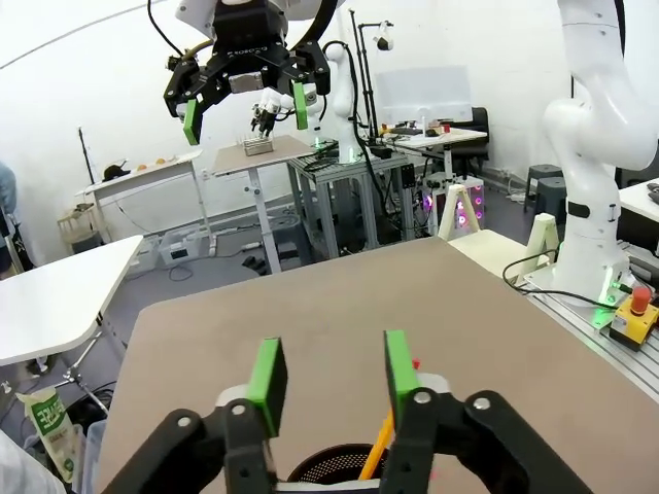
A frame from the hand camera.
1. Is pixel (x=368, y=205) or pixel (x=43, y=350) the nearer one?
Pixel (x=43, y=350).
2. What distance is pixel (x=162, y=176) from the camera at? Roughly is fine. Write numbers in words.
Three hundred seven centimetres.
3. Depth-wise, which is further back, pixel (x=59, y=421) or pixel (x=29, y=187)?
Pixel (x=29, y=187).
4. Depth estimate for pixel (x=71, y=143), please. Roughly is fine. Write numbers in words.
Three hundred six centimetres.
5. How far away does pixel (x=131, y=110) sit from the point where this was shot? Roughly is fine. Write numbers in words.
Three hundred fifteen centimetres.
